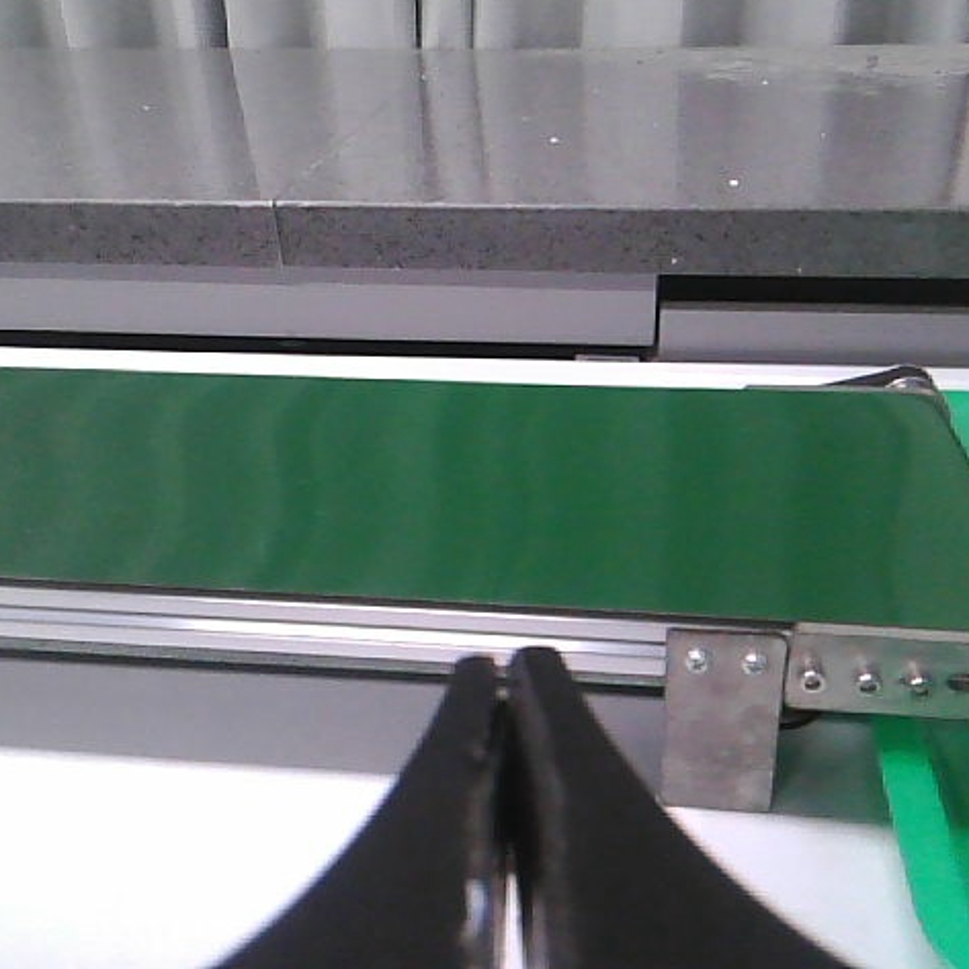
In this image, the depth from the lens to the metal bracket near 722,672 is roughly 28.9 centimeters.
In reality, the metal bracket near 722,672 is 3.2 centimeters wide.
